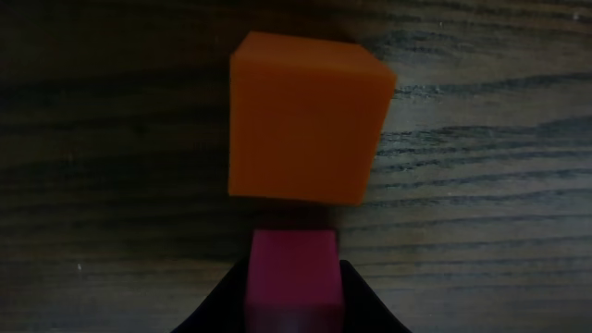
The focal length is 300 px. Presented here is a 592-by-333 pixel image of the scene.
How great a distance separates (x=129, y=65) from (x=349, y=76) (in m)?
0.054

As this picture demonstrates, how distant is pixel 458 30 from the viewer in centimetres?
6.7

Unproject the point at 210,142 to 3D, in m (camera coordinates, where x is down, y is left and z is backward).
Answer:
(-0.006, 0.021, -0.080)

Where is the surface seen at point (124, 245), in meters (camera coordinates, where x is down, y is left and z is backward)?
(0.026, 0.054, -0.098)

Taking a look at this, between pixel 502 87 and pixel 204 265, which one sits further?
pixel 204 265

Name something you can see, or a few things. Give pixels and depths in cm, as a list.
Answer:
- orange cube (305, 115): 4.6 cm
- magenta cube (294, 269): 8.1 cm

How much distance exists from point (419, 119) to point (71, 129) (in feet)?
0.295

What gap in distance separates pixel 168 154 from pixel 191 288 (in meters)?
0.056

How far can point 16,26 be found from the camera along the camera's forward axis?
64mm

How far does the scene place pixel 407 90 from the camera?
0.073m

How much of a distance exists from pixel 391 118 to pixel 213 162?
0.049 metres

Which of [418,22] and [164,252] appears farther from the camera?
[164,252]

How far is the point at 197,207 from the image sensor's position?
0.297 feet

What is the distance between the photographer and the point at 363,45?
0.068 m

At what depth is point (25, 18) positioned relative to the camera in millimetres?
64

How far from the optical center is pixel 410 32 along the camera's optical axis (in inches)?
2.63

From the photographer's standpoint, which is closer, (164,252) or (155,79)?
(155,79)

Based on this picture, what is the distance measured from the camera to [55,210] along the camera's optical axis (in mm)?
90
